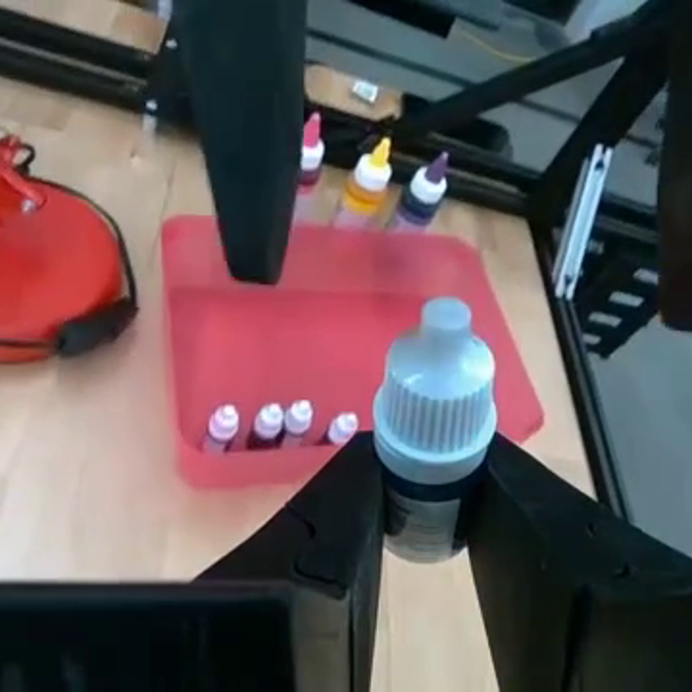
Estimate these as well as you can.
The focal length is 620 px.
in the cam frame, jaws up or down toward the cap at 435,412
up
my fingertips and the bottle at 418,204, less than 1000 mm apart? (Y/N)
Y
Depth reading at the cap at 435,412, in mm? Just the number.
80
